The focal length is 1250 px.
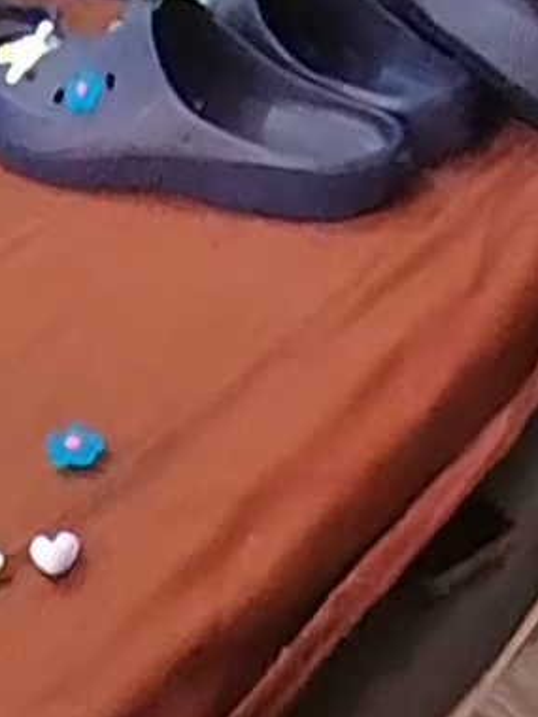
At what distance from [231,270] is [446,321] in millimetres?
118

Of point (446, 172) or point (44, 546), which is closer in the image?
point (44, 546)

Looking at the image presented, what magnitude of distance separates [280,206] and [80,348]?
0.166 metres

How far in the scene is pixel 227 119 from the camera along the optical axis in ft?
2.423

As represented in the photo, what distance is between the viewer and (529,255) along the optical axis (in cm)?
67.6

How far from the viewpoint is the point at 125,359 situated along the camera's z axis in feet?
1.978

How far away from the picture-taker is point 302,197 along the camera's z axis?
70.8 cm

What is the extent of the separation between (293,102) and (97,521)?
13.19 inches

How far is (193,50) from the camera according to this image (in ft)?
2.453

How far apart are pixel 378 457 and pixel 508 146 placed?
26.2 centimetres

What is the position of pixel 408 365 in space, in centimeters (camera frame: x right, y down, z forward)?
(6.6, 0.3, 60.4)

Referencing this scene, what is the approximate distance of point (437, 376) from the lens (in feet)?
1.995

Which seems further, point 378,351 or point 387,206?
point 387,206

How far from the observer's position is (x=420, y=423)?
1.942 feet

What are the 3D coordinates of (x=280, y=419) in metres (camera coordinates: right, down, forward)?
(0.005, 0.027, 0.565)

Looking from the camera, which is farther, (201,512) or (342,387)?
(342,387)

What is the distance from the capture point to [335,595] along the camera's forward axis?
20.83 inches

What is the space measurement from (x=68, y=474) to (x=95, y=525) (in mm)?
34

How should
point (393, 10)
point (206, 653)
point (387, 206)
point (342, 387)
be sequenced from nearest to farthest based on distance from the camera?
1. point (206, 653)
2. point (342, 387)
3. point (387, 206)
4. point (393, 10)

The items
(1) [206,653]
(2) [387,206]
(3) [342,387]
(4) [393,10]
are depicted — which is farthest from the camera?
(4) [393,10]

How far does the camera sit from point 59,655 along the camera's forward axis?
46.8 cm

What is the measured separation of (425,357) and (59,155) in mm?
283

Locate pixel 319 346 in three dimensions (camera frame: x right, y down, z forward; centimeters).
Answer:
(2.4, -0.6, 60.8)
